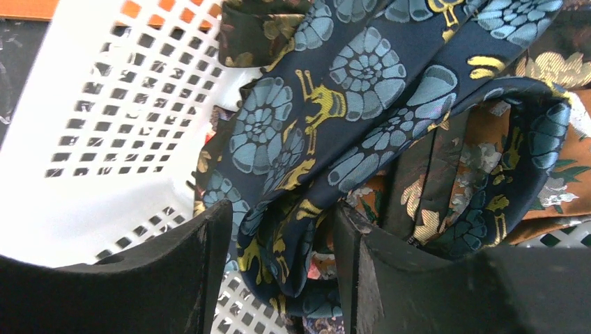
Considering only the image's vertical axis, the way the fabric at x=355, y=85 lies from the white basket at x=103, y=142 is up.
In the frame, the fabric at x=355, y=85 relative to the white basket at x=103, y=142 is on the right.
